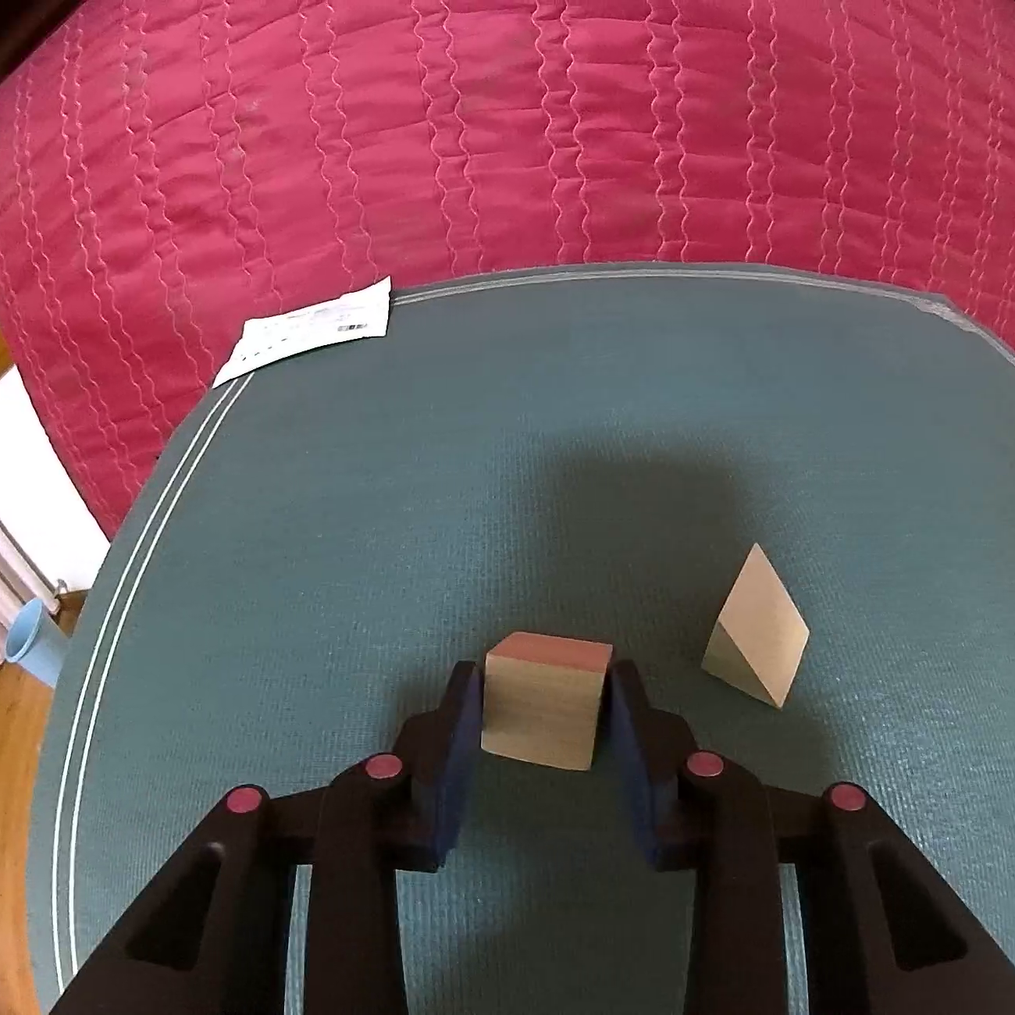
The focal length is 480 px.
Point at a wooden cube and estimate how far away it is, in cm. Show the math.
Location: (543, 685)
Edge pixels: (484, 687), (599, 709)
Size in pixels = √((599 − 484)² + (709 − 687)²) = 117 px
Actual size ≈ 3.0 cm
Depth = focal length × actual size ÷ size in pixels = 480 × 3.0 ÷ 117 = 12.3 cm
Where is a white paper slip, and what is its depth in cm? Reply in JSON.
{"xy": [357, 315], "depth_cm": 32.4}
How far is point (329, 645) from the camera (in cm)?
14.8
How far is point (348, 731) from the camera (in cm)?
12.8
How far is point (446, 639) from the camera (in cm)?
14.8
